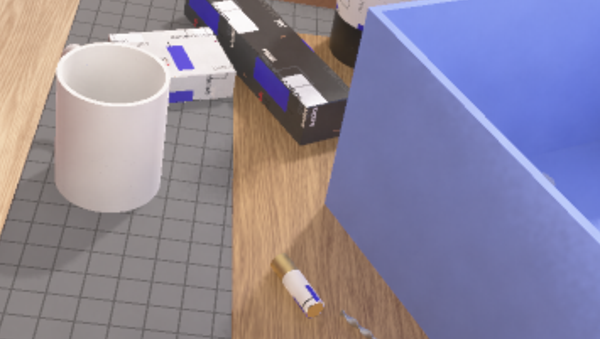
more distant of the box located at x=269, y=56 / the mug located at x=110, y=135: box
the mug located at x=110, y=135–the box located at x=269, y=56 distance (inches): 7.8
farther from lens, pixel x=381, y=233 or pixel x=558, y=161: pixel x=558, y=161
